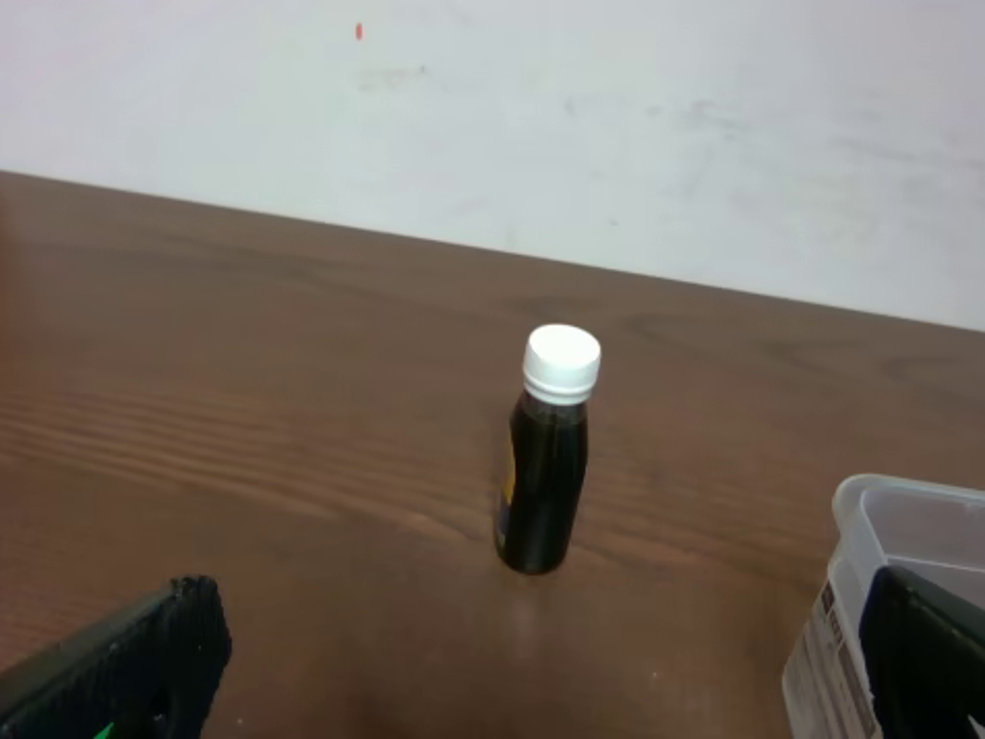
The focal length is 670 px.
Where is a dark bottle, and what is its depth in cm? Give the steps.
Location: (561, 357)
Endpoints: (513, 444), (586, 454)
Size in pixels = sqrt((586 - 513)**2 + (454 - 444)**2) = 74 px
Real size ~ 3.1 cm
Distance from the camera = focal length * real size / size in pixels = 670 * 3.1 / 74 = 28.1 cm
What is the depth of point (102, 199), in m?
0.61
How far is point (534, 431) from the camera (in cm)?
27.2
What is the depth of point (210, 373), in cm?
40.8
